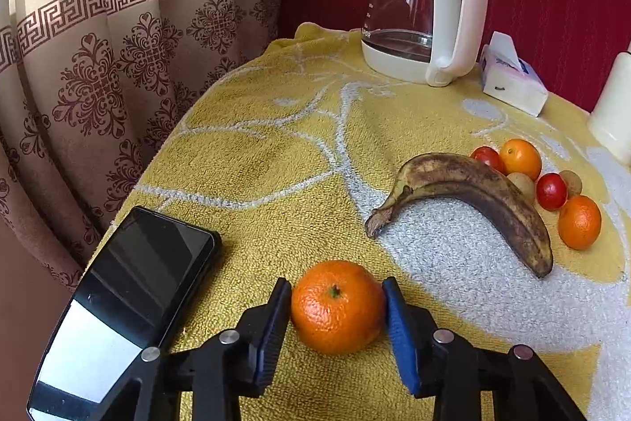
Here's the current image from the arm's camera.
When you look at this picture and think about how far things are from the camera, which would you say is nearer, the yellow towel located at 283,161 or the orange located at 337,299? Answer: The orange sits closer.
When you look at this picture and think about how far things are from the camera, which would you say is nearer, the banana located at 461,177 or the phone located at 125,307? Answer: The phone sits closer.
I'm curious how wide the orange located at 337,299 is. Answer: Best guess: 3.7 cm.
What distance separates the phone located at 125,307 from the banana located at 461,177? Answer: I'd say 20.5 cm.
